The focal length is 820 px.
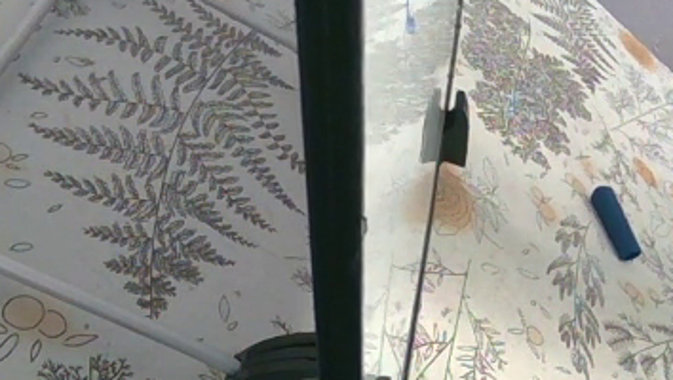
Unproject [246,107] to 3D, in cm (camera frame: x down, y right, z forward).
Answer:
(-3.0, -3.4, 31.8)

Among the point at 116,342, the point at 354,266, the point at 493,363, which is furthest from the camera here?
the point at 493,363

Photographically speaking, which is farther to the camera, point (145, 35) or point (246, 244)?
point (145, 35)

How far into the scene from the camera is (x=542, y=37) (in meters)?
0.552

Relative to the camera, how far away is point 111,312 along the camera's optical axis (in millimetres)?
220

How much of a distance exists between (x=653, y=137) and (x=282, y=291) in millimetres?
385

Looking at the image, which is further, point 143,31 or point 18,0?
point 143,31

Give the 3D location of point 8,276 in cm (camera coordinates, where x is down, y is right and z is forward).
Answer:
(2.3, -8.4, 21.2)

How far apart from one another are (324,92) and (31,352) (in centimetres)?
15.1

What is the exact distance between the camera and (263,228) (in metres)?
0.281

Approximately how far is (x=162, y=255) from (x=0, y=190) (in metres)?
0.048

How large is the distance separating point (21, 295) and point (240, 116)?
122 mm

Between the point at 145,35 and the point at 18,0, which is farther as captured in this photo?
the point at 145,35

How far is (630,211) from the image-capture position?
1.528 feet

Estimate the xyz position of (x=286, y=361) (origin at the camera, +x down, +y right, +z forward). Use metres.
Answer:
(0.048, -0.014, 0.225)

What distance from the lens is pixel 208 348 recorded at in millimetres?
228

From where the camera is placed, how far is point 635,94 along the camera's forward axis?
1.958 ft

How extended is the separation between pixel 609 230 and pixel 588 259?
0.127ft

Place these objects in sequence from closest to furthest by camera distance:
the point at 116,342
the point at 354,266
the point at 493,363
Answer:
the point at 354,266
the point at 116,342
the point at 493,363

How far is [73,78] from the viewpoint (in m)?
0.276

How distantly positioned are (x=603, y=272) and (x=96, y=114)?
0.257m

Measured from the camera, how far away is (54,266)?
22.5 cm

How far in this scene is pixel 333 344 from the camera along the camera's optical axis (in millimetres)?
103
